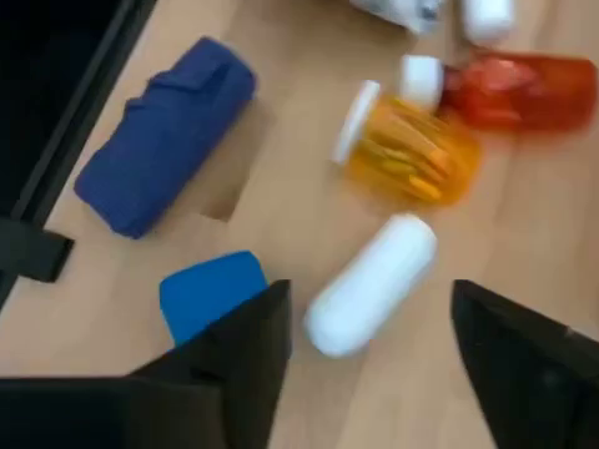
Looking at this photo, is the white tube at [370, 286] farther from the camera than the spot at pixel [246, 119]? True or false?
False
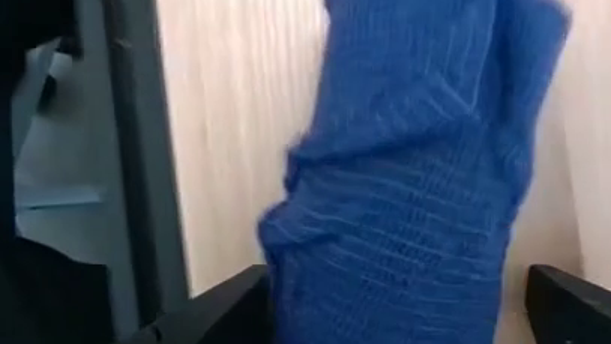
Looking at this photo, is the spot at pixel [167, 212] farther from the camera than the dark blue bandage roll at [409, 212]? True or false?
True
